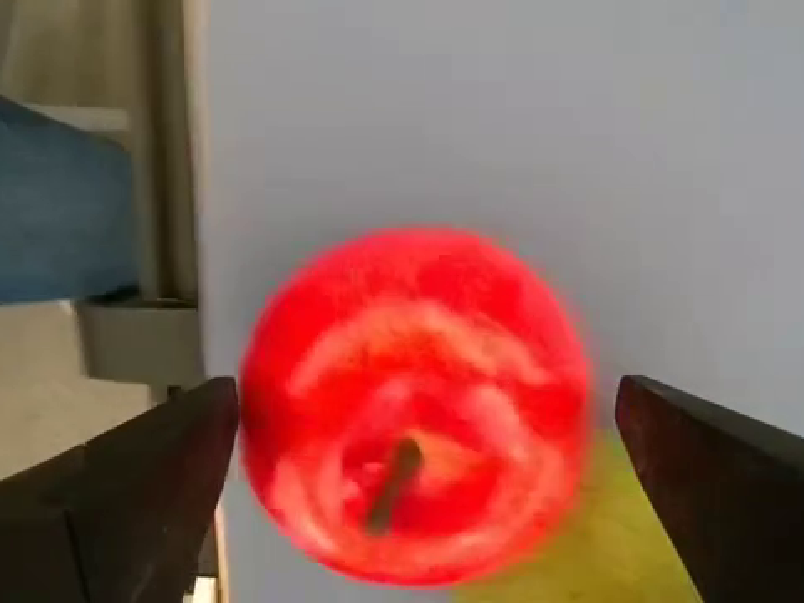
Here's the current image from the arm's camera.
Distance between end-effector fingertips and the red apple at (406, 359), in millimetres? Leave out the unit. 16
